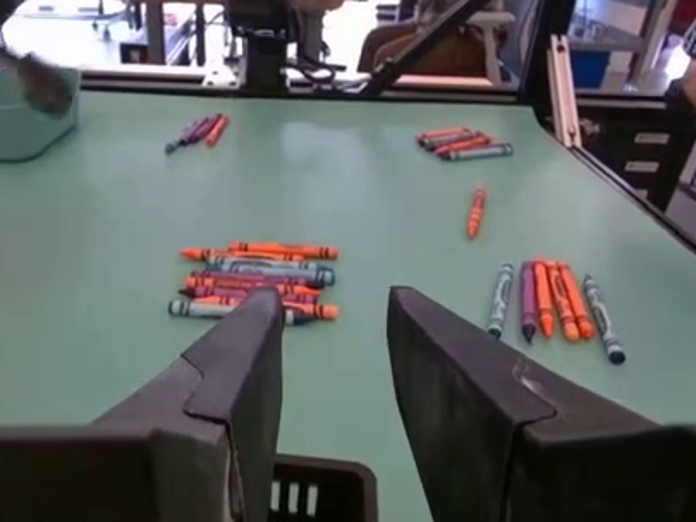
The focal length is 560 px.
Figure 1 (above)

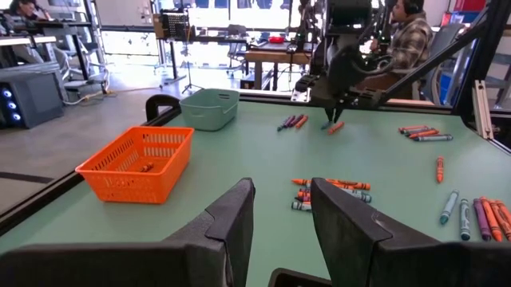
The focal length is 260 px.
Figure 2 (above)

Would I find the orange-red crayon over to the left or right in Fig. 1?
Right

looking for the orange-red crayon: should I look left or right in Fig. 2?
Right

